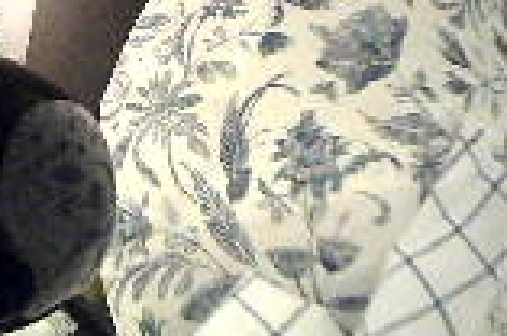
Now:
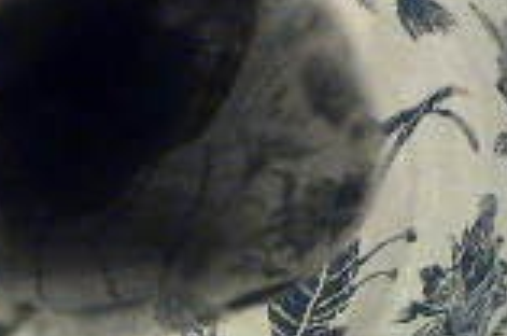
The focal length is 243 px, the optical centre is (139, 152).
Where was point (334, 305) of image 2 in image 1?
[243, 159]
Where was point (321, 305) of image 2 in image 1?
[238, 160]
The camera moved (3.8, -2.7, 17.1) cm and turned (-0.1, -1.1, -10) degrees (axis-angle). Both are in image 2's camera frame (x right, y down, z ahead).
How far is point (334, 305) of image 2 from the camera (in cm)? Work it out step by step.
Match in image 1: (243, 159)
Lens distortion: too large to triangulate
Depth ≈ 6.0 cm
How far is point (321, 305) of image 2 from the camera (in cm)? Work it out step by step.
Match in image 1: (238, 160)
Lens distortion: too large to triangulate
Depth ≈ 6.2 cm
